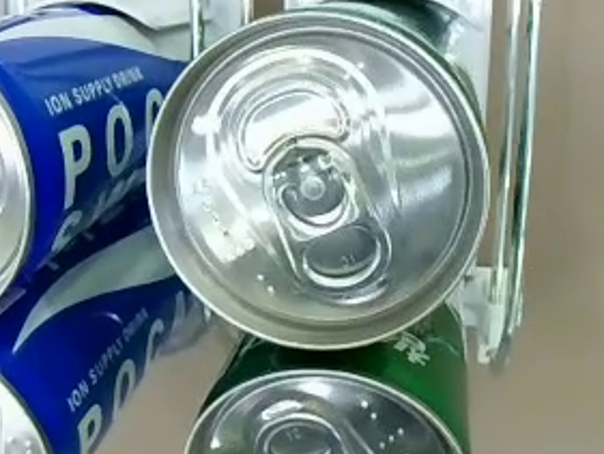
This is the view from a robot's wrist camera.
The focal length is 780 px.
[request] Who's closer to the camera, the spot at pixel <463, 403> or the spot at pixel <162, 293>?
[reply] spot at pixel <463, 403>
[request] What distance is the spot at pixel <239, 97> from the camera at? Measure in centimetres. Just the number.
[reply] 11.2
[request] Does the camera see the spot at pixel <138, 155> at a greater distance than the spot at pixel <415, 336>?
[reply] yep
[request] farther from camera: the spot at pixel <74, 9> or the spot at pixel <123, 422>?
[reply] spot at pixel <123, 422>
